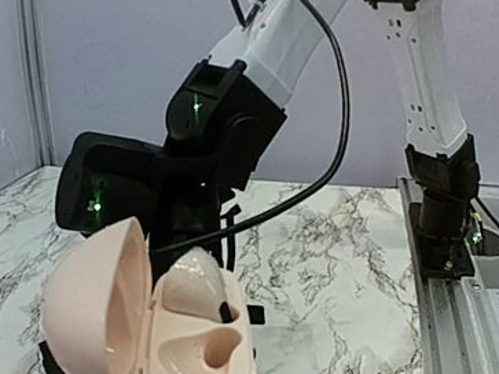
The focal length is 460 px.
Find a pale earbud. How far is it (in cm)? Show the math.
Location: (194, 289)
Endpoints: (165, 275), (224, 288)
Apparent size = sqrt((224 - 165)^2 + (288 - 275)^2) = 60 px
Physical size: about 1.3 cm
Depth = focal length * physical size / apparent size = 460 * 1.3 / 60 = 10.0 cm
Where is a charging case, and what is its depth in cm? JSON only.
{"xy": [114, 338], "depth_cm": 7.5}
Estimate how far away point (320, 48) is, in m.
0.743
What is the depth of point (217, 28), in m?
0.790
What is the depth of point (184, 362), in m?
0.082
